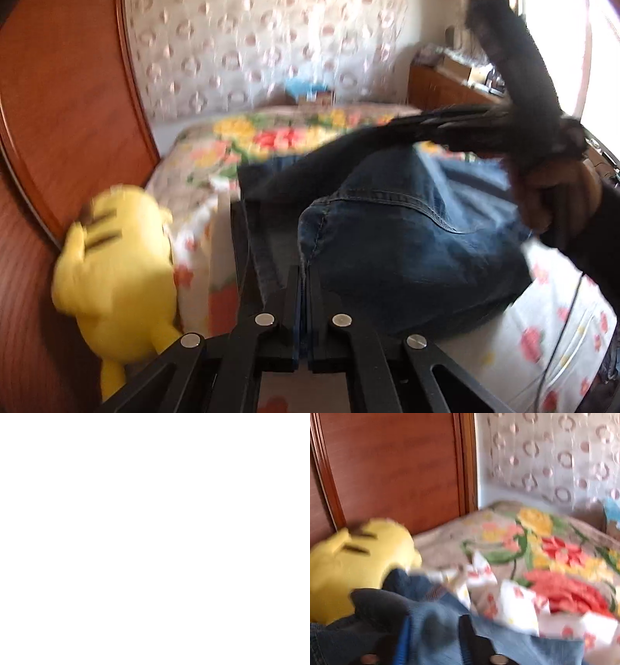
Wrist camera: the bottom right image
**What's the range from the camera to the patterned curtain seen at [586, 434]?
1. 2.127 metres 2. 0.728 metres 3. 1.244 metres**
3

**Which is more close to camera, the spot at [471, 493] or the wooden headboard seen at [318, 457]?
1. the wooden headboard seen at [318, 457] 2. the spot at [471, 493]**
1

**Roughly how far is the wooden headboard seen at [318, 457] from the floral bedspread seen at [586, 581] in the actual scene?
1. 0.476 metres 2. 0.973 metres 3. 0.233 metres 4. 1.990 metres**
2

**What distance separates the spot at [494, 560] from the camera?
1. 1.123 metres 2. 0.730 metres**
2

